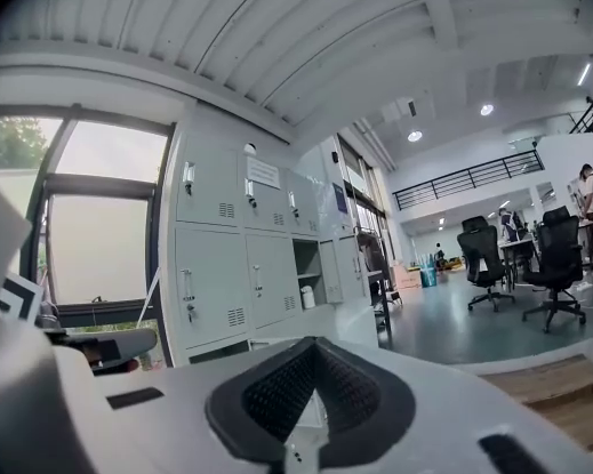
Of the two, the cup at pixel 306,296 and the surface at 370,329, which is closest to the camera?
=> cup at pixel 306,296
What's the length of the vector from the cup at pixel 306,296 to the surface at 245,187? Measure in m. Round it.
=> 0.70
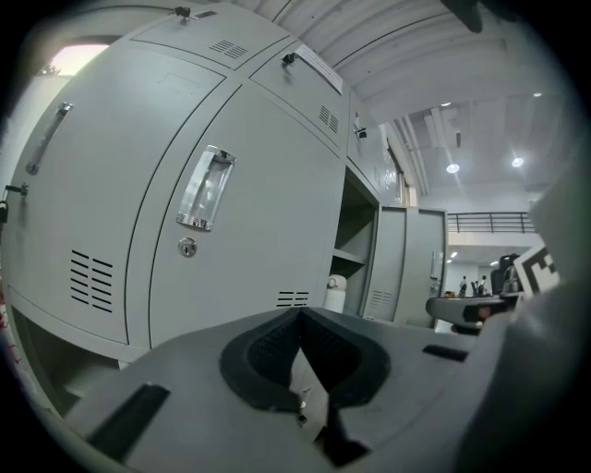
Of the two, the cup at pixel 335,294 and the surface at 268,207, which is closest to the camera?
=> surface at 268,207
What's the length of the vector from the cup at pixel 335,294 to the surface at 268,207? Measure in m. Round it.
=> 0.32
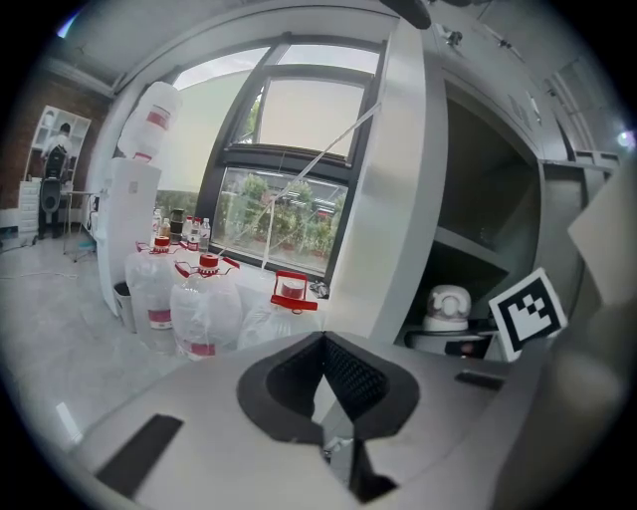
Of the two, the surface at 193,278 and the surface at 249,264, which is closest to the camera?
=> surface at 193,278
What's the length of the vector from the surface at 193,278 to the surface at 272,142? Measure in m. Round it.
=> 0.93
